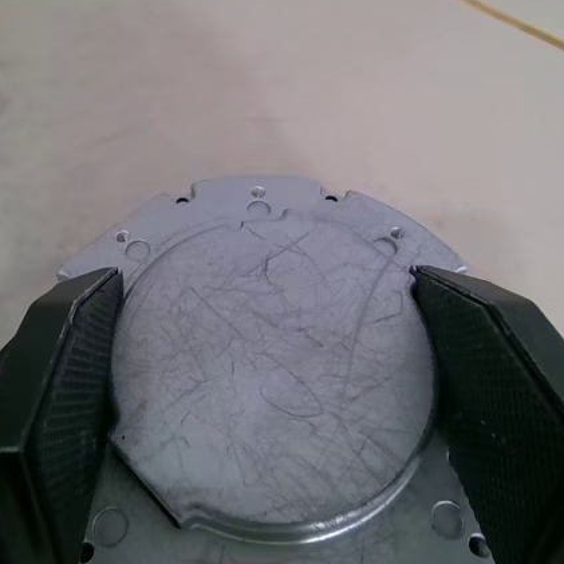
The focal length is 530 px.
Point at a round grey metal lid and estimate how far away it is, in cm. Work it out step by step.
Pixel: (275, 377)
Endpoints: (117, 329), (433, 390)
Span in the image = √((433 − 117)² + (390 − 329)²) = 322 px
Physical span ≈ 5.4 cm
Distance = focal length × physical span ÷ span in the image = 530 × 5.4 ÷ 322 = 8.9 cm
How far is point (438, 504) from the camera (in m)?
0.078
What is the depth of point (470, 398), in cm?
7.7
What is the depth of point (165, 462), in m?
0.078
